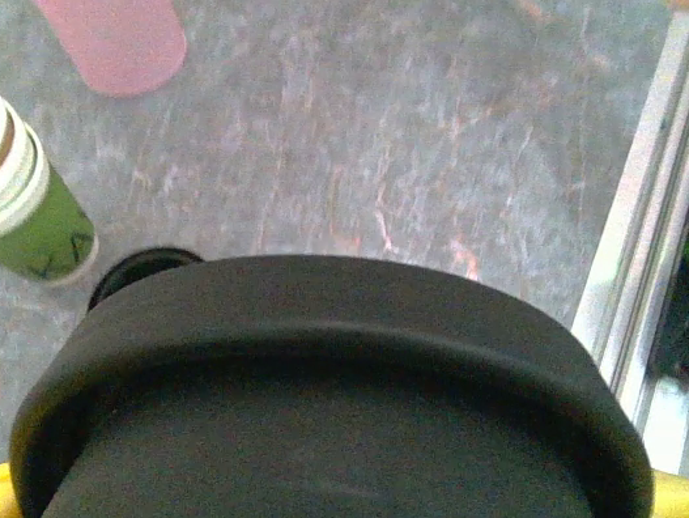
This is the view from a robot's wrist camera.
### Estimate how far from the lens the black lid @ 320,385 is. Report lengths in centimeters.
5.5 centimetres

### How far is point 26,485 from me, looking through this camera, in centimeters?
6.9 centimetres

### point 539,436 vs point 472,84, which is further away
point 472,84

